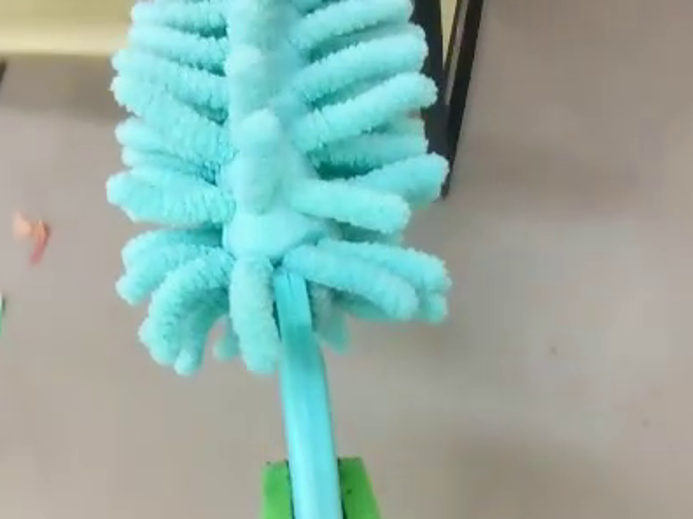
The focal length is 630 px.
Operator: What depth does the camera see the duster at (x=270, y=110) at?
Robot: Its depth is about 5.6 inches.
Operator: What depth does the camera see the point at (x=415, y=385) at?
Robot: Its depth is about 16.0 inches.
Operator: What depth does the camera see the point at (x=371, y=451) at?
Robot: Its depth is about 15.9 inches.
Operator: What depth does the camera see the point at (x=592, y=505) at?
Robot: Its depth is about 14.8 inches.
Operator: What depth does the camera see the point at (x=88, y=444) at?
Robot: Its depth is about 17.1 inches.
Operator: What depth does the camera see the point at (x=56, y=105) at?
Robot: Its depth is about 18.9 inches.
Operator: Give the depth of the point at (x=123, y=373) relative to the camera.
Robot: Approximately 17.2 inches.
